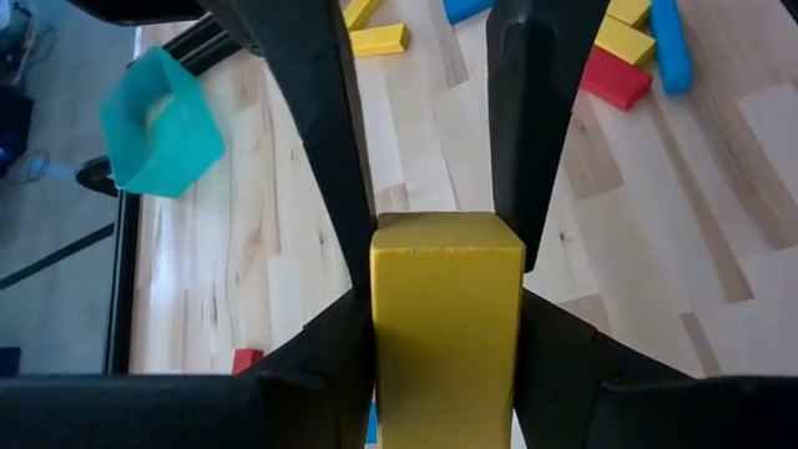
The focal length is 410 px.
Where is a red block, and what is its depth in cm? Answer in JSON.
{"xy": [616, 81], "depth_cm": 32.4}
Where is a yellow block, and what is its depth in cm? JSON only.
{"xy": [447, 255], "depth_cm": 7.5}
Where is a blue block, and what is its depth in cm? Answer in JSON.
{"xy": [666, 23], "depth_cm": 30.9}
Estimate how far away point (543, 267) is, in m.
0.32
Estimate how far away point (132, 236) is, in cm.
55.8
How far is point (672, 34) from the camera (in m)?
0.30
